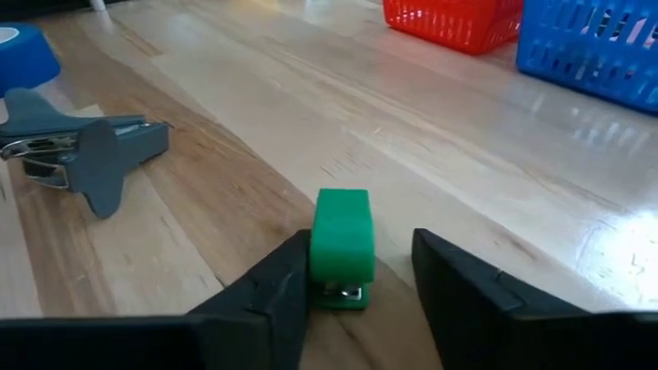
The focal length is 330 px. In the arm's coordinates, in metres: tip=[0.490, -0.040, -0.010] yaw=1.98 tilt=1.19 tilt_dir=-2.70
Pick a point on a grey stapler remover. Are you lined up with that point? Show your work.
Grey stapler remover: pixel (76, 154)
Where the gripper would land if it went straight down: (366, 242)
Offset right in the image ≈ -0.094 m
Offset up in the image ≈ 0.018 m
Image right, in the arm's axes = (cos(yaw), sin(yaw)) = (cos(1.98), sin(1.98)) = (-0.398, 0.917)
Image up, in the arm's axes = (-sin(yaw), cos(yaw)) = (-0.917, -0.398)
Move = offset right × image right + offset up × image up = -0.094 × (-0.398, 0.917) + 0.018 × (-0.917, -0.398) = (0.021, -0.093) m
Target = tip + move = (0.490, -0.040) + (0.021, -0.093) = (0.511, -0.133) m
Length of the move = √(0.021² + (-0.093)²) = 0.095 m
Lined up (within 0.02 m)? 0.095 ≥ 0.02, so no
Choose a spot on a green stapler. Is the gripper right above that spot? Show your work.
Green stapler: pixel (341, 245)
Where the gripper would land if it went straight down: (366, 242)
Offset right in the image ≈ -0.007 m
Offset up in the image ≈ -0.014 m
Image right, in the arm's axes = (cos(yaw), sin(yaw)) = (cos(1.98), sin(1.98)) = (-0.398, 0.917)
Image up, in the arm's axes = (-sin(yaw), cos(yaw)) = (-0.917, -0.398)
Move = offset right × image right + offset up × image up = -0.007 × (-0.398, 0.917) + (-0.014) × (-0.917, -0.398) = (0.016, -0.001) m
Target = tip + move = (0.490, -0.040) + (0.016, -0.001) = (0.506, -0.041) m
Length of the move = √(0.016² + (-0.001)²) = 0.016 m
Lined up (within 0.02 m)? 0.016 < 0.02, so yes
